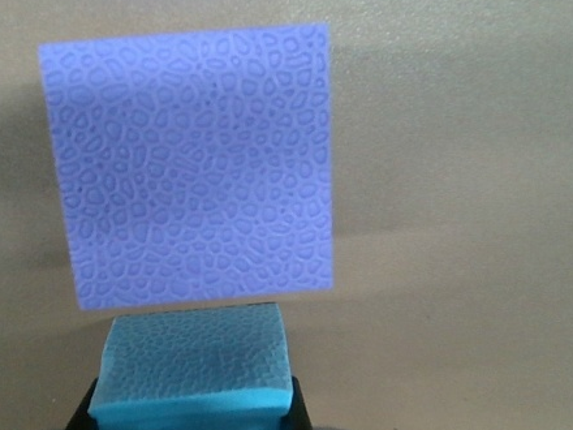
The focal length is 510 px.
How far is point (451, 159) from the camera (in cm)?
17.1
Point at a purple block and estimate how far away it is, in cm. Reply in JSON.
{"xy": [190, 136], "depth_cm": 10.4}
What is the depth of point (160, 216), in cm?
10.8
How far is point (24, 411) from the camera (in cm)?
18.8
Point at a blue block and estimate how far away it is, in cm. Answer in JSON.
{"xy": [193, 395], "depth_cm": 12.9}
